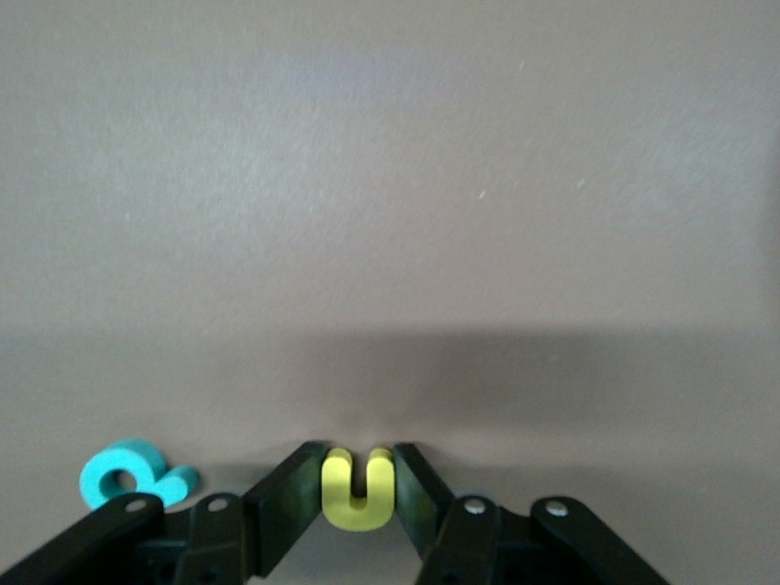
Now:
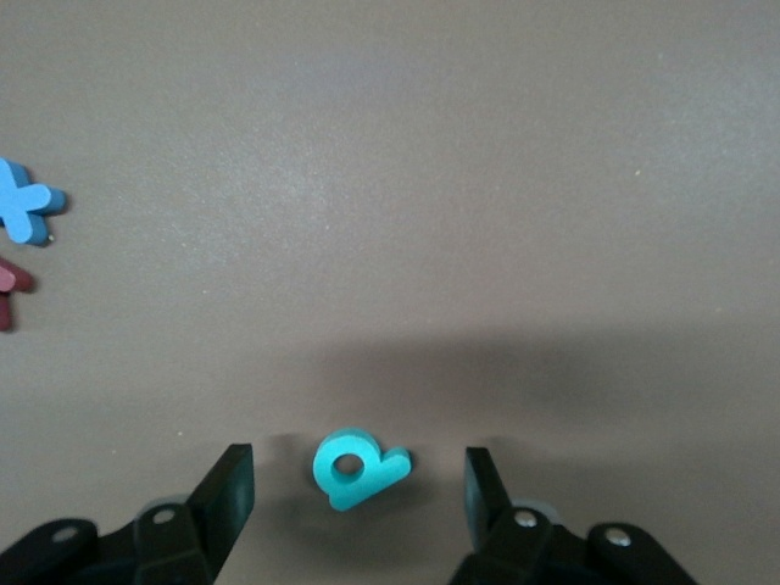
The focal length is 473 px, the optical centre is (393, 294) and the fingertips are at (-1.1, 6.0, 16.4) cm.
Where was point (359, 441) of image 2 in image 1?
[133, 457]
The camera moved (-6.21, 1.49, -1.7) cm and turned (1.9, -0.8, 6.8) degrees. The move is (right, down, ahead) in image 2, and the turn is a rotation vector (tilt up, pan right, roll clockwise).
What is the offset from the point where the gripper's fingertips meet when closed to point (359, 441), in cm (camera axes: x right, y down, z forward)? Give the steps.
In image 1: (133, 457)
Lens distortion: small
Corrected for the turn = (133, 457) rotated by (-1.9, 0.8, -6.8) degrees = (160, 503)
Shift in x = 160 - 359 = -199 px
Pixels from centre = 160 - 393 = -233 px
Depth = (focal length * move right - pixels from centre * move ahead) / shift = (473 * (-6.21) - (-233) * (-1.7)) / (-199) = (-2937.33 - 396.1) / (-199) = -3333.43 / (-199) = 16.8 cm
Right of the camera = (x - centre x) * depth / focal length = (359 - 393) * 16.8 / 473 = -1.2 cm
Down from the camera = (y - centre y) * depth / focal length = (441 - 294) * 16.8 / 473 = 5.2 cm
Offset = (right, down, depth) - fingertips = (-1.2, 5.2, 16.8) - (-1.1, 6.0, 16.4) = (-0.1, -0.8, 0.4) cm
Between the fingers? maybe
